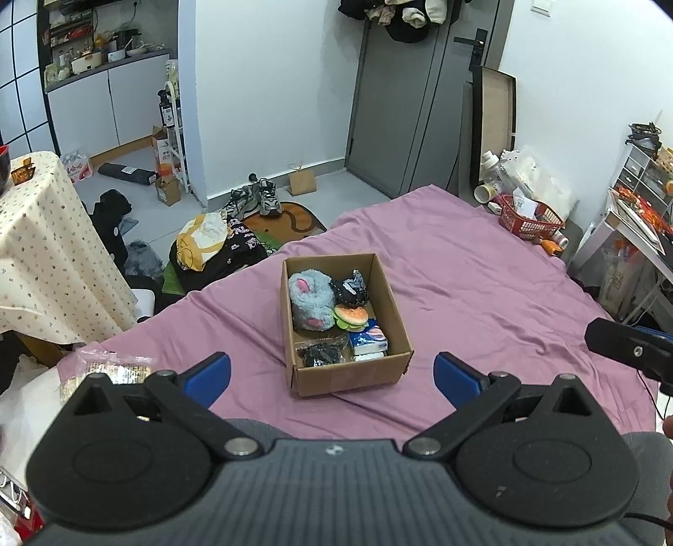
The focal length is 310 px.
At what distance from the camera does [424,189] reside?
868 millimetres

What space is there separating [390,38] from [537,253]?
126.0 centimetres

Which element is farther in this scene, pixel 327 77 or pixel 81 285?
pixel 327 77

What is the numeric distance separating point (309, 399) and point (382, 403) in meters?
0.11

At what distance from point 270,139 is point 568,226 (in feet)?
4.57

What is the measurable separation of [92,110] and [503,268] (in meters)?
2.52

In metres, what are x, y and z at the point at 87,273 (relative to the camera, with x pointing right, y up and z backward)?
(-0.505, 0.014, -0.496)

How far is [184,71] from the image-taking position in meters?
1.01

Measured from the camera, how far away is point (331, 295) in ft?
1.54

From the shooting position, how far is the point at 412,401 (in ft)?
1.39

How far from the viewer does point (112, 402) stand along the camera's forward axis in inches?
2.56

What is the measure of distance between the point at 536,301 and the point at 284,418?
1.855 ft

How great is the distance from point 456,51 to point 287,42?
746mm

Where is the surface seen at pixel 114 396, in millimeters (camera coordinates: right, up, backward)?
(-61, -33, -67)

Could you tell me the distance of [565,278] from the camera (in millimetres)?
646

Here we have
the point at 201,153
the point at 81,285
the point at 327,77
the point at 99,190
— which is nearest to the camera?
the point at 81,285

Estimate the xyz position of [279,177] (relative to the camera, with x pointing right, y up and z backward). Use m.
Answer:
(-0.285, 0.549, -1.595)

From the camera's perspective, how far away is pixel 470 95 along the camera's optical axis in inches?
30.42

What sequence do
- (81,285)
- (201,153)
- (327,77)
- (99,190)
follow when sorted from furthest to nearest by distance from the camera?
1. (99,190)
2. (327,77)
3. (201,153)
4. (81,285)

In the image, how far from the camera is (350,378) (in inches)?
15.36

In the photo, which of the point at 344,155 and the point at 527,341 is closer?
the point at 527,341

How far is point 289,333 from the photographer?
394 millimetres
